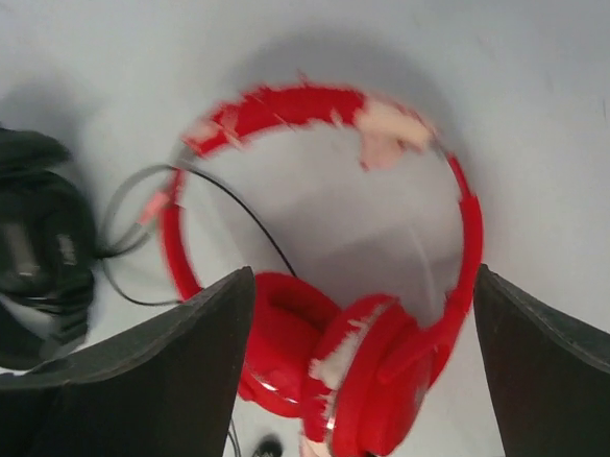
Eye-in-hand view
[request] In the approach direction, what's the distance between the fingertips and the headband seen at (300, 104)? (in inches) A rough figure will do. Say it as you would aloud.
[reply] five inches
[request] Should the end effector go left or right so it's aligned with the red earcup seen at (294, 310)?
[reply] left
[request] Is the gripper pointing at the headband seen at (300, 104) tightly enough, meaning within 0.63 inches?
[reply] no
[request] Measure how far the red headphones seen at (343, 365) is from the gripper's fingertips. (in inches) A rough figure will do. Say it as you would aloud.
[reply] three inches
